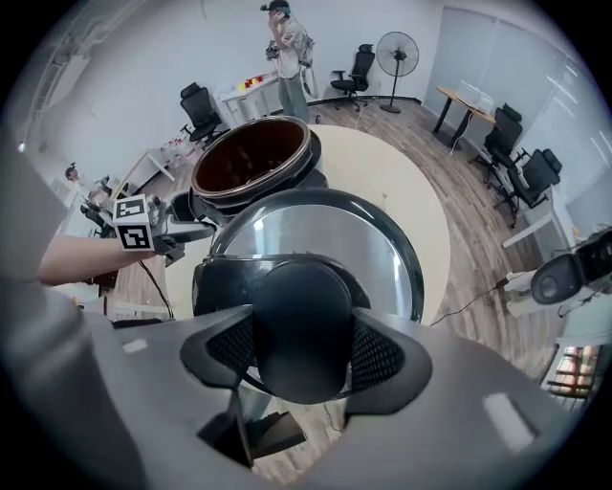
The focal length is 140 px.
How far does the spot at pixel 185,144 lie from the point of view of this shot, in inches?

I'd estimate 72.6 inches.

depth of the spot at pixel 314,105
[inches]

It's 90.1 inches away.

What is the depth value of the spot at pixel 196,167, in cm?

23.3 centimetres, roughly.

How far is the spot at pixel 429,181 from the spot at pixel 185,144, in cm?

It comes to 371.5 centimetres.

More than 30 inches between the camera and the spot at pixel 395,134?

Yes.

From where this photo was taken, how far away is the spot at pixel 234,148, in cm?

Close to 29.0 centimetres.

